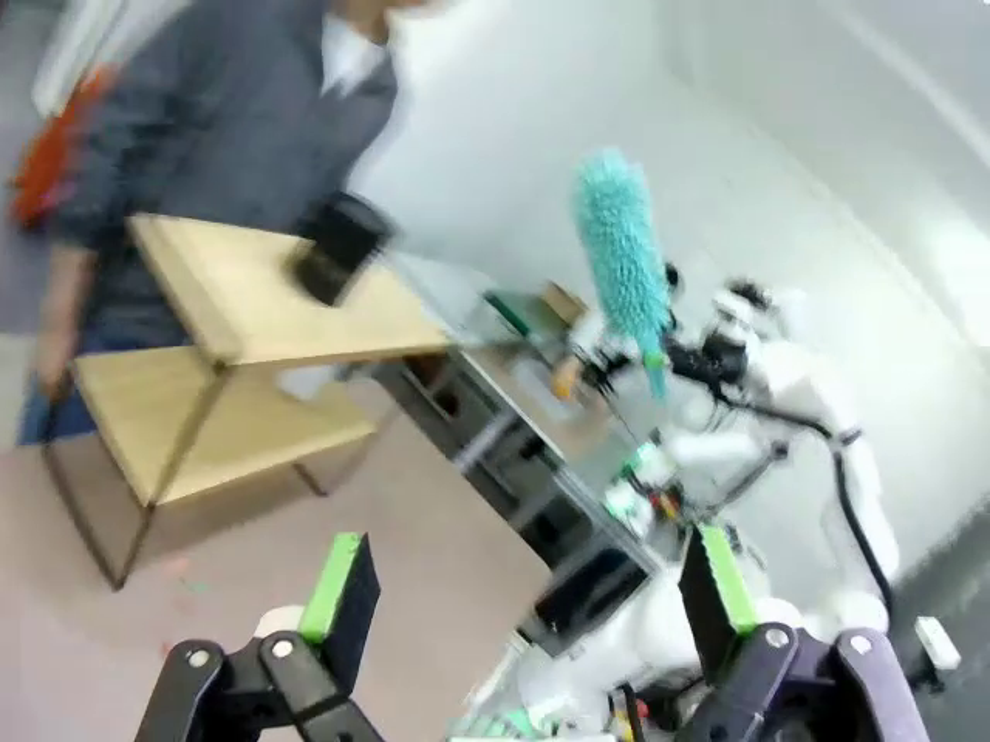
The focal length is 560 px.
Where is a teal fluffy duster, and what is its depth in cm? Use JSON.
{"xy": [613, 215], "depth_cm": 70.1}
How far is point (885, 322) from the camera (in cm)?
315.5
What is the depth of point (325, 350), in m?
0.51
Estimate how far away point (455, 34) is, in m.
2.21
